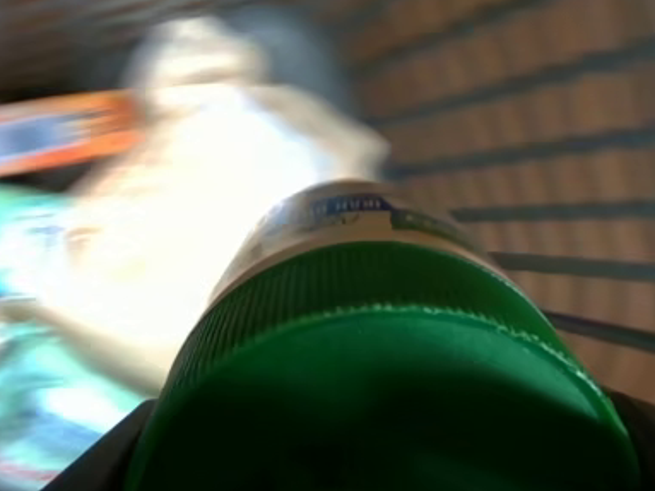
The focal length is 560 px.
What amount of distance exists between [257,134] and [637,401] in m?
0.233

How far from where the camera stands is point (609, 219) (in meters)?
0.256

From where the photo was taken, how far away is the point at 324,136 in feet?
1.110

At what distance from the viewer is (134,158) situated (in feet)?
0.975

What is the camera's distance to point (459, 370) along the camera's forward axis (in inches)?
2.67

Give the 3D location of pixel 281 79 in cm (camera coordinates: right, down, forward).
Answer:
(-2.9, -10.5, 35.0)

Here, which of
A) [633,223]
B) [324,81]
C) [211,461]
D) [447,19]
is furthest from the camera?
[324,81]

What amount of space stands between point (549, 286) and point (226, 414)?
27.1cm

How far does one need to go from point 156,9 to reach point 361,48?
12.6 cm

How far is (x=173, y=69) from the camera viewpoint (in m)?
0.294

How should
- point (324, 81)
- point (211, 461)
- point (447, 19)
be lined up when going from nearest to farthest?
1. point (211, 461)
2. point (447, 19)
3. point (324, 81)

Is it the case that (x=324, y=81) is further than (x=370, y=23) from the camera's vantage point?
Yes

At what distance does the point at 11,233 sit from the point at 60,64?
0.268 ft

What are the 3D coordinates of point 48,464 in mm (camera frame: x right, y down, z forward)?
(-135, 106, 281)

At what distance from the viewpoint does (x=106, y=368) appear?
29.9cm

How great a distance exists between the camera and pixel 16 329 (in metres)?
0.281

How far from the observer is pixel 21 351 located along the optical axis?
0.278 m

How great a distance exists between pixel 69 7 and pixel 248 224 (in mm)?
140

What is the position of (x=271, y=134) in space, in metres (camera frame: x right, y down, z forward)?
(-0.031, -0.062, 0.312)

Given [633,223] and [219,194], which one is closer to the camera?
[633,223]

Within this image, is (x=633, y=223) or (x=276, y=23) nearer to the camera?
(x=633, y=223)

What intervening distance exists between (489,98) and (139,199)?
190mm

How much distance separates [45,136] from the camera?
259 mm
